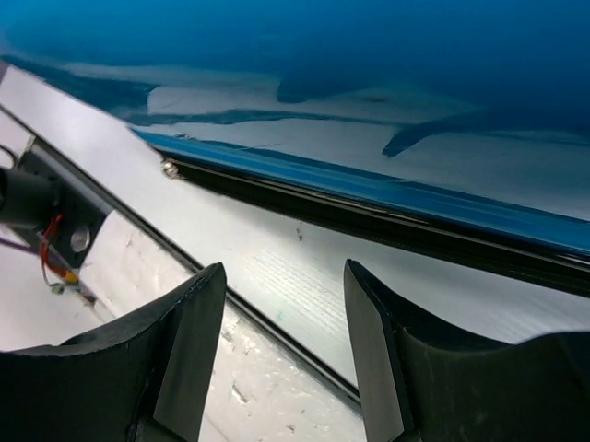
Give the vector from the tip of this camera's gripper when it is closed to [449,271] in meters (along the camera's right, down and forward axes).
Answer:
(0.105, 0.012, 0.089)

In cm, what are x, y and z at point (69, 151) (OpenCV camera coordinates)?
(-28.1, -9.0, 44.7)

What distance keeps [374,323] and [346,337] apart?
17.6 centimetres

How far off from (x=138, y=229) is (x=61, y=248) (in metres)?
0.122

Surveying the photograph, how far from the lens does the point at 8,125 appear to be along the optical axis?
521 mm

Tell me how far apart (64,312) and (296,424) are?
29.9 centimetres

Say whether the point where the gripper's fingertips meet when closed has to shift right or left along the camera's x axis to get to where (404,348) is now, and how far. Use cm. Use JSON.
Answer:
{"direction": "right", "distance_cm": 2.6}

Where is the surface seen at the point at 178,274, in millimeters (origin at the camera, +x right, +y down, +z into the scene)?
(-110, 48, 339)

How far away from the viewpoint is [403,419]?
0.232 feet

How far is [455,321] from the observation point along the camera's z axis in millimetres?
232

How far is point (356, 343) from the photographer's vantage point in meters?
0.124

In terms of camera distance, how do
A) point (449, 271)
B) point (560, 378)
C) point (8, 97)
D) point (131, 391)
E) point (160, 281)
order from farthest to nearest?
point (8, 97)
point (160, 281)
point (449, 271)
point (131, 391)
point (560, 378)

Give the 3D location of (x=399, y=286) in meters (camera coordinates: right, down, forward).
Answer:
(0.071, 0.043, 0.250)

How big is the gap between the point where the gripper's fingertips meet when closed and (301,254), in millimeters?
138

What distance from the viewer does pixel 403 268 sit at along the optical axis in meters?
0.251

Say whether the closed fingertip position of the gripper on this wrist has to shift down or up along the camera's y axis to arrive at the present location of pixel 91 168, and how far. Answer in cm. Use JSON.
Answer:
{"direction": "up", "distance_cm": 8.4}

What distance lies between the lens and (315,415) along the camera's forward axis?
263mm

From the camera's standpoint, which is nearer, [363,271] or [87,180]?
[363,271]

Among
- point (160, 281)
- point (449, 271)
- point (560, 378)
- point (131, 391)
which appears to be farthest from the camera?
point (160, 281)

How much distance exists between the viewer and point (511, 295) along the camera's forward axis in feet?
0.726

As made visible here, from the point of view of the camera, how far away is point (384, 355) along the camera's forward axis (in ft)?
0.277

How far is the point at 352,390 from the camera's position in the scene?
254mm

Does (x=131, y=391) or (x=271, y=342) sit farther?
(x=271, y=342)

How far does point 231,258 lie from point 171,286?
0.237 ft

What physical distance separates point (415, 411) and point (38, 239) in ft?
1.633

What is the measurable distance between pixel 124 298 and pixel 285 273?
0.183 meters

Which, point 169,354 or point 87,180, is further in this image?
point 87,180
